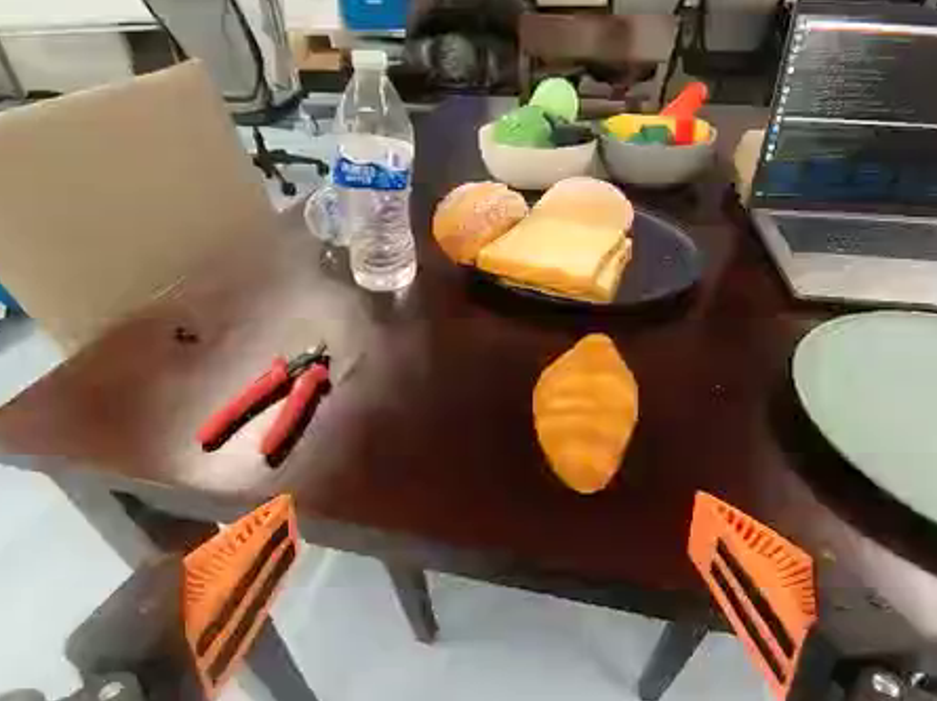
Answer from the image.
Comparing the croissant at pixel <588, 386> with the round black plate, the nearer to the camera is the croissant.
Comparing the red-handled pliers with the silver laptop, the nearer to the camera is the red-handled pliers.
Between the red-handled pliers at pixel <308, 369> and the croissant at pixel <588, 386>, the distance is 21 cm.
